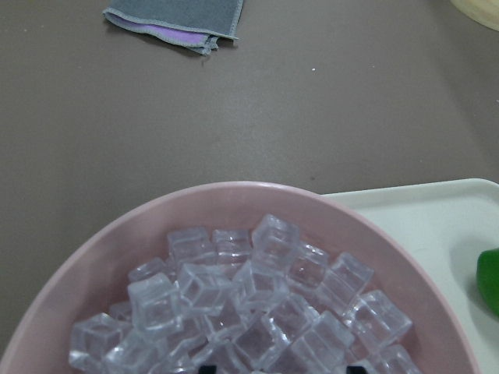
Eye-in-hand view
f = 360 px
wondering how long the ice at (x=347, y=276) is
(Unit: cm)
3.0 cm
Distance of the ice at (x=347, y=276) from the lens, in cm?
19.9 cm
